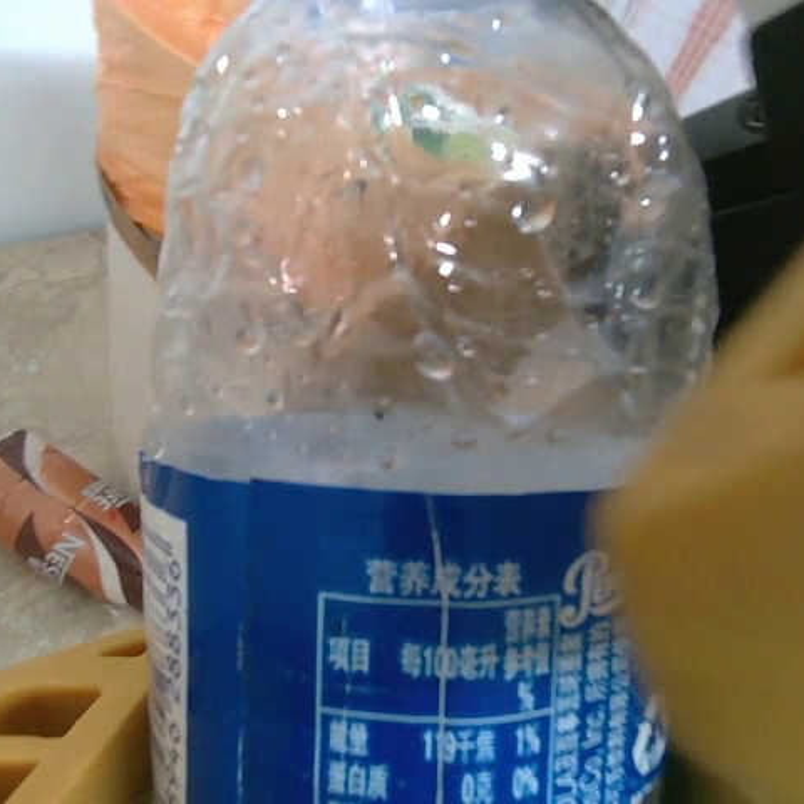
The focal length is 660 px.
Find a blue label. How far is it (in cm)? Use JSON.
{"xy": [357, 645], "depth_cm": 5.2}
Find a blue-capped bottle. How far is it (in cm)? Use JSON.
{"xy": [454, 386], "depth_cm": 6.0}
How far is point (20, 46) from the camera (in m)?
0.512
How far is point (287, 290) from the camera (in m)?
0.064
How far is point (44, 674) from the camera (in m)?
0.073
